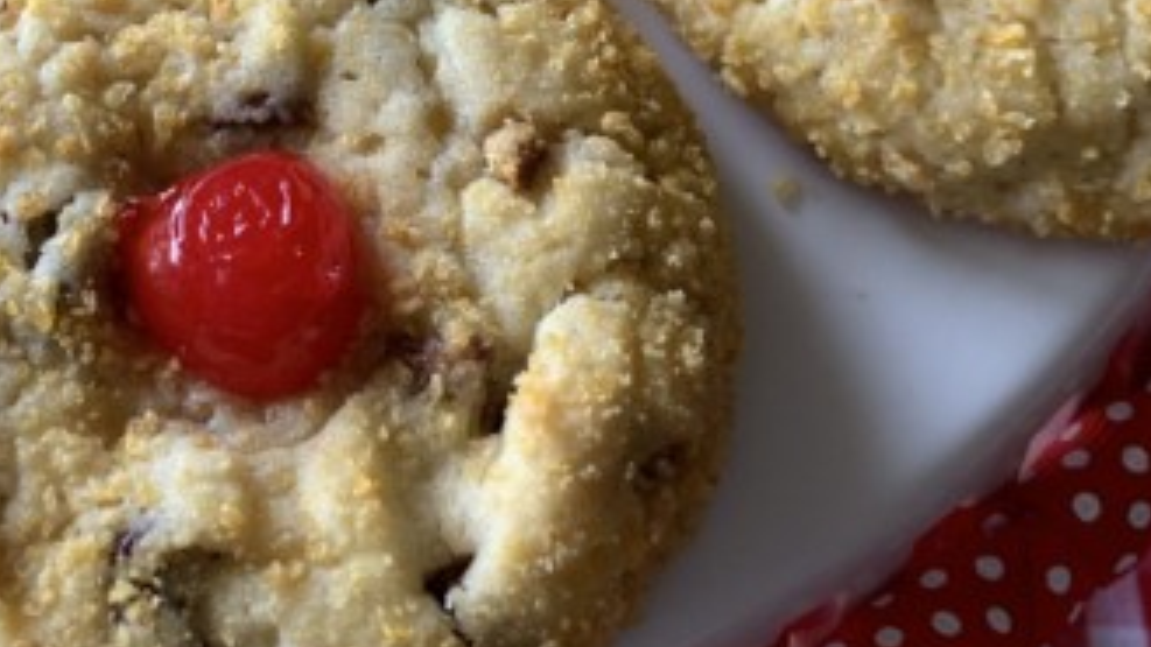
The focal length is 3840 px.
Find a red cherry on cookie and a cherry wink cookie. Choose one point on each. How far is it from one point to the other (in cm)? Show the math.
Red cherry on cookie: at (246, 274), depth ≈ 28.1 cm
Cherry wink cookie: at (243, 333), depth ≈ 28.1 cm
Offset in the image plane ≈ 0.4 cm
Depth offset = 28.1 - 28.1 = 0.0 cm
Total distance = sqrt(offset in the image plane^2 + depth offset^2) = sqrt(0.4^2 + 0.0^2) = 0.4 cm
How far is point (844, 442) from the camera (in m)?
0.296
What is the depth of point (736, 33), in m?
0.307
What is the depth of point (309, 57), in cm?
29.8
